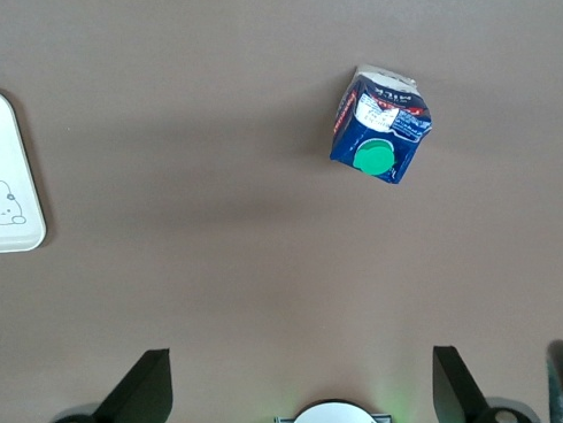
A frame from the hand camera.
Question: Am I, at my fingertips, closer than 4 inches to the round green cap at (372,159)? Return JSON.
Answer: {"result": false}

